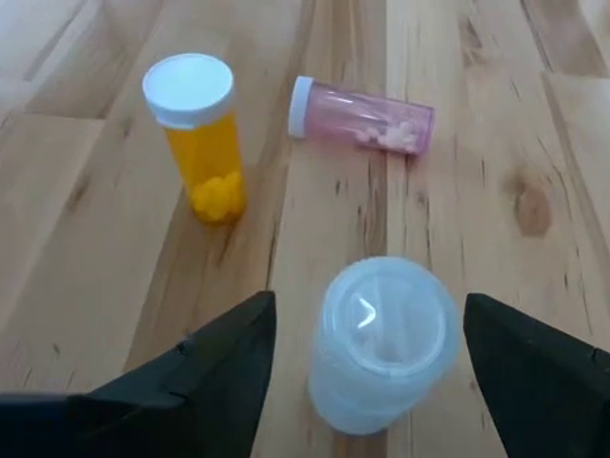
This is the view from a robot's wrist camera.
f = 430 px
Prompt: How distant is the upright bottle at pixel (379, 343) from the gripper fingertips? Tell me briefly.
Response: 1.3cm.

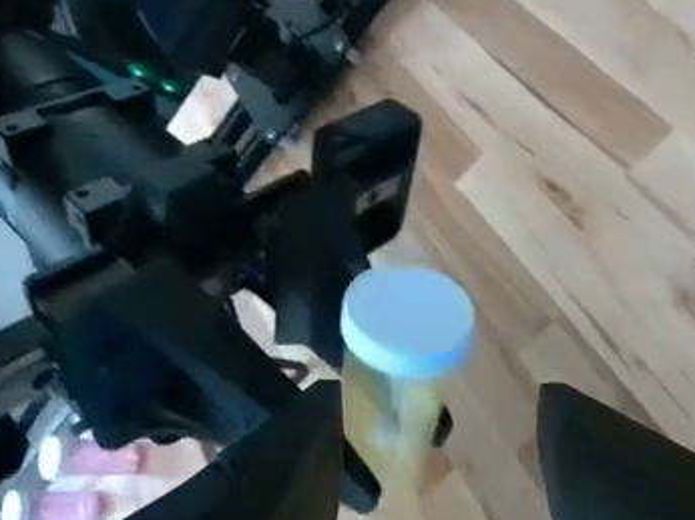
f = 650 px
Prompt: How distant is the white cap at pixel (410, 316) from the gripper fingertips? Tell me briefly.
Response: 2.7cm.

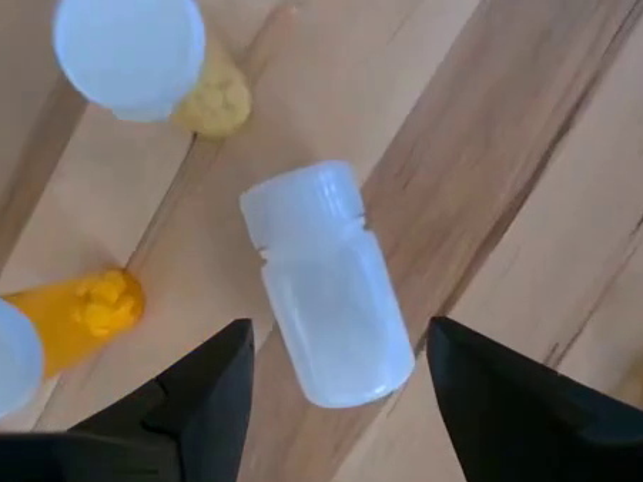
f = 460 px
Prompt: How distant is the white bottle from the gripper fingertips? Tell me briefly.
Response: 1.4cm.

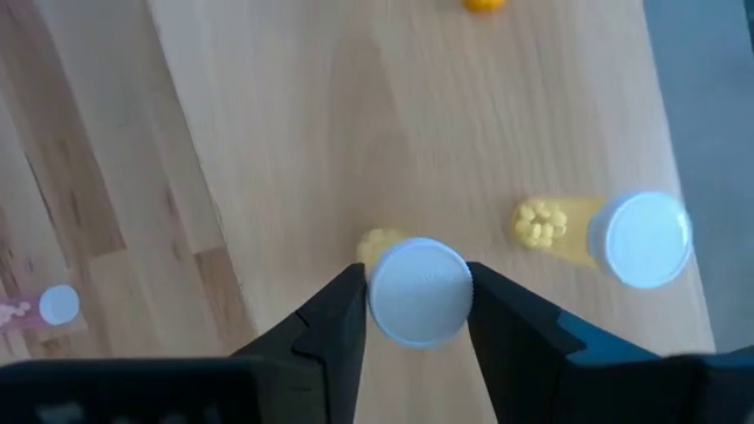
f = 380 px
Prompt: How distant is the white-capped yellow bottle at pixel (420, 292) from the gripper fingertips? Tell me briefly.
Response: 1.6cm.

